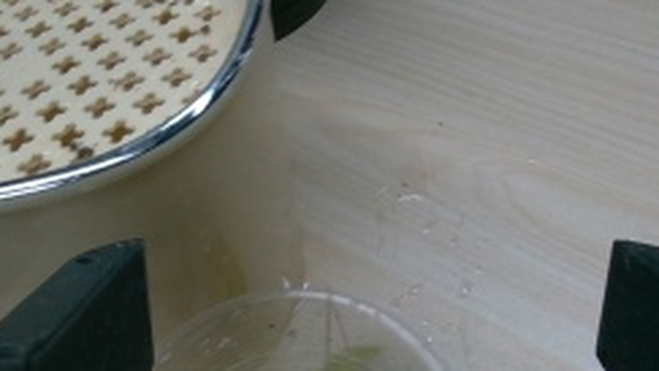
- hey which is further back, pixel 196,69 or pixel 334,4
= pixel 334,4
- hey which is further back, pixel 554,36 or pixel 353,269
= pixel 554,36
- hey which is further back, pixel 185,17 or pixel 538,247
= pixel 538,247
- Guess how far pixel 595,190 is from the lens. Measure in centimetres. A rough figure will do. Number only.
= 25
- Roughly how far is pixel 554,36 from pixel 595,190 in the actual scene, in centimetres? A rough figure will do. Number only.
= 11
